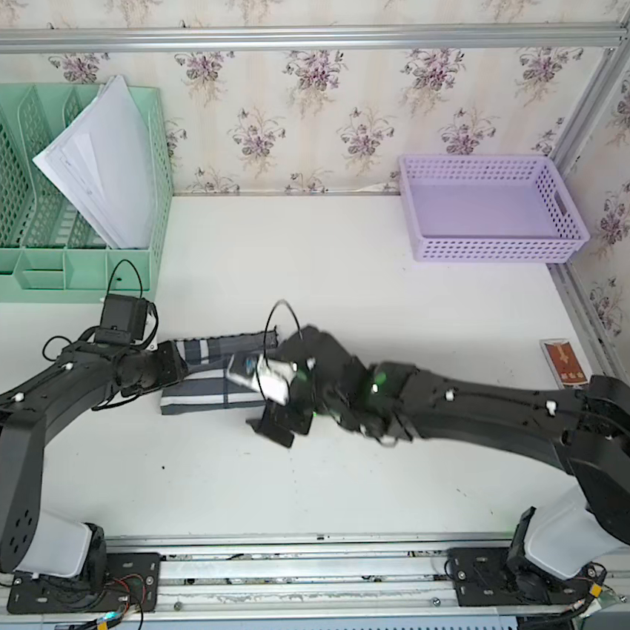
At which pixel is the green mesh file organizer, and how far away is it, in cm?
(41, 244), 110.1 cm
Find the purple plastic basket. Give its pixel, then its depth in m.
(459, 207), 1.235 m
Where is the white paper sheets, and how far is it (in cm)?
(99, 158), 97.0 cm
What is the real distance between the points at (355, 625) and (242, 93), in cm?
90.3
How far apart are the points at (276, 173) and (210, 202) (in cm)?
16.9
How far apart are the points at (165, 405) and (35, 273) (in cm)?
37.7
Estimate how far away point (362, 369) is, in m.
0.663
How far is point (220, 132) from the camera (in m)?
1.154
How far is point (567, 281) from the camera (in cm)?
112.0
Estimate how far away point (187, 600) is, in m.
0.737
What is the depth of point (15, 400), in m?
0.500
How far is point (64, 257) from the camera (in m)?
1.019
